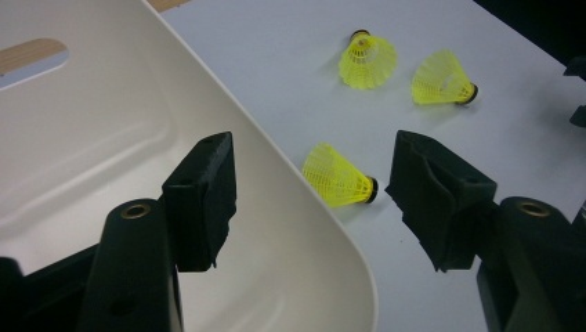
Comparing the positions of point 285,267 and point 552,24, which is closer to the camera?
point 285,267

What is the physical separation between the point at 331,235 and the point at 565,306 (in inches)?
4.30

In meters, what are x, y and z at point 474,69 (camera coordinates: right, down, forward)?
(0.254, -0.135, 0.416)

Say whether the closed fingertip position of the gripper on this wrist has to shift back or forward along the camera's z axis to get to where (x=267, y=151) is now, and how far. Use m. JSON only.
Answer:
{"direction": "forward", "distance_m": 0.044}

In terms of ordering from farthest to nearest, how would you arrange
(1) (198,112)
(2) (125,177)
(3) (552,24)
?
(3) (552,24) → (2) (125,177) → (1) (198,112)

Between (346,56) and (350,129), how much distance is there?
0.090 m

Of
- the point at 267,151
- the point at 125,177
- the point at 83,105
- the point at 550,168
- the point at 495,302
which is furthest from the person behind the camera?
the point at 550,168

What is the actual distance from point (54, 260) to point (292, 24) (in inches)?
14.21

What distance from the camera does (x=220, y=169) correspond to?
8.8cm

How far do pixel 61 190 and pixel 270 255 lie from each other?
0.190 metres

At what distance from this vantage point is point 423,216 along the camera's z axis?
0.089 m

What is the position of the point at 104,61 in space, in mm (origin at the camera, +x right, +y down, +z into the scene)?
(-144, -80, 227)

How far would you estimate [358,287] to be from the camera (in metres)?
0.144

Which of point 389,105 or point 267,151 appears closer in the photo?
point 267,151

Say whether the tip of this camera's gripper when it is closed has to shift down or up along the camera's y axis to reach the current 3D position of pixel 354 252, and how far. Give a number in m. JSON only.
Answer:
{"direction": "down", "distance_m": 0.037}

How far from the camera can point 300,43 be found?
1.258 feet

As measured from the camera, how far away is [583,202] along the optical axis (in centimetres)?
34.7

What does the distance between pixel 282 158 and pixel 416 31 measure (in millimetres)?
392

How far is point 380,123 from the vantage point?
0.349 m

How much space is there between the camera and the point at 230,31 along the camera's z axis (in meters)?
0.373

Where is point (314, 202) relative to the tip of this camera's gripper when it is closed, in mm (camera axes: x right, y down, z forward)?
(0, 16, 33)

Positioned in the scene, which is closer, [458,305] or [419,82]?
[458,305]

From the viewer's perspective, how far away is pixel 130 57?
23.1 centimetres

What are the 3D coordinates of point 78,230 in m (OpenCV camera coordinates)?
(-0.179, 0.053, 0.248)

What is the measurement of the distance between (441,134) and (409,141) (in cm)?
29.5

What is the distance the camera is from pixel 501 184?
0.339m

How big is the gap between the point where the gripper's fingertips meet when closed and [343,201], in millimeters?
173
